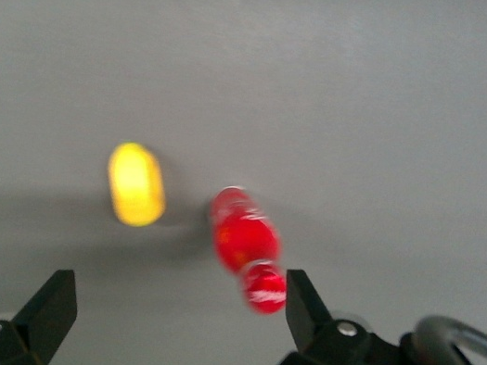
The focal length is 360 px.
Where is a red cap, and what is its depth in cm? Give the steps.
Position in the image: (263, 281)
Endpoints: (264, 262), (264, 313)
Apparent size = 313 - 262 = 51 px
True size ≈ 2.9 cm
Depth = focal length * true size / apparent size = 360 * 2.9 / 51 = 20.5 cm
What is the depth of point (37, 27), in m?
0.353
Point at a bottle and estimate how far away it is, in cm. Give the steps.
Position in the image: (247, 242)
Endpoints: (224, 266), (277, 232)
Apparent size = sqrt((277 - 224)^2 + (266 - 232)^2) = 63 px
True size ≈ 4.7 cm
Depth = focal length * true size / apparent size = 360 * 4.7 / 63 = 26.9 cm
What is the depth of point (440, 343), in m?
0.086
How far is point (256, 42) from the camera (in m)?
0.368
